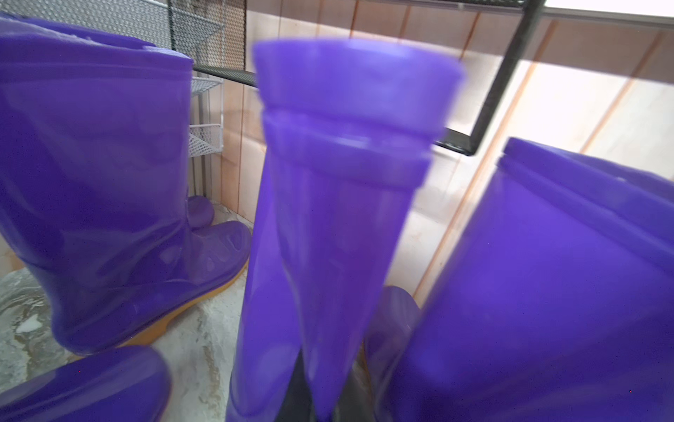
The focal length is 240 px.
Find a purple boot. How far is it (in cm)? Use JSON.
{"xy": [94, 224], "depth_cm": 19.0}
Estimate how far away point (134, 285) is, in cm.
23.7
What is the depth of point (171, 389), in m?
0.235
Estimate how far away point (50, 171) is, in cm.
15.5
